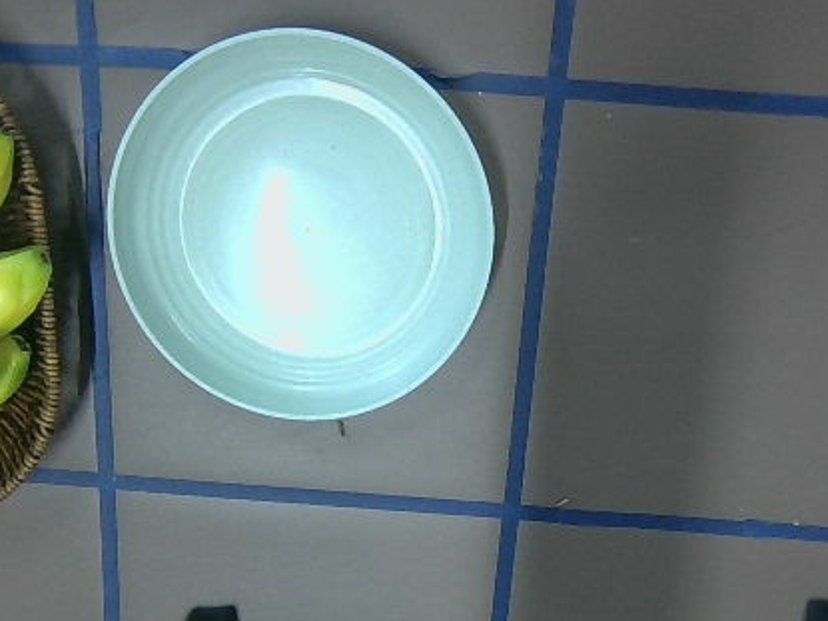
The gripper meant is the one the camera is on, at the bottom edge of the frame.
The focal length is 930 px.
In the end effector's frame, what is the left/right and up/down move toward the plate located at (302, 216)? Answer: 0.098 m to the left / 0.060 m up
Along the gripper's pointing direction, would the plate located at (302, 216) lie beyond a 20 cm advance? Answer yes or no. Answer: yes
